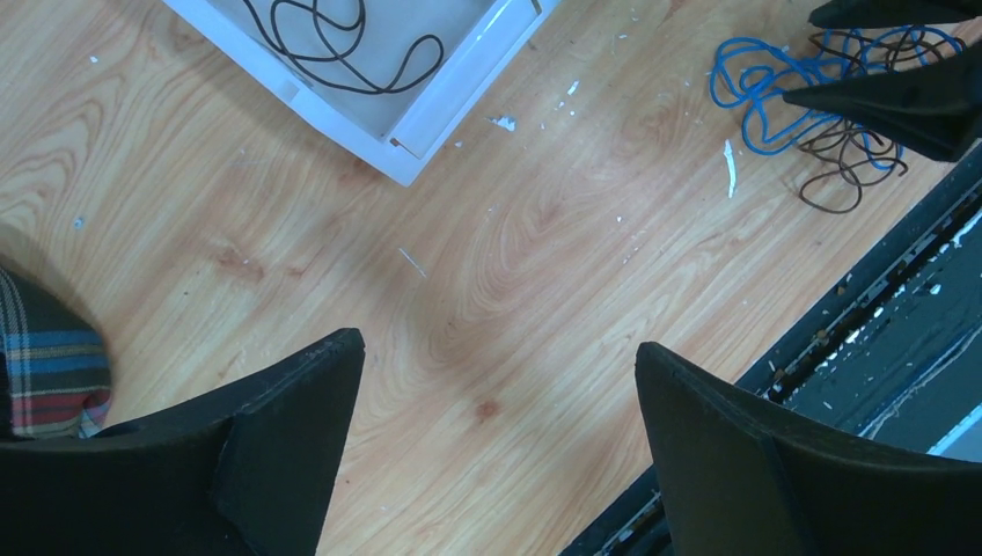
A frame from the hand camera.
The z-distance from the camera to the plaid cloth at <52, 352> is 24.7 centimeters.
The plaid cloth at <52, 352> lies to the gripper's left.
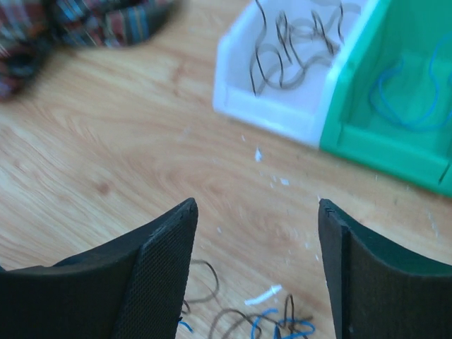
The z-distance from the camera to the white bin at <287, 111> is 28.6 centimeters.
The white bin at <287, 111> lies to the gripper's right.
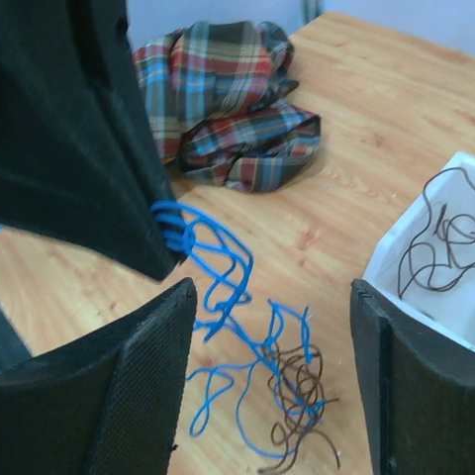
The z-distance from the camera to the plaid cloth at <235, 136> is 51.1 centimeters.
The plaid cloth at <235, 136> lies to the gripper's left.
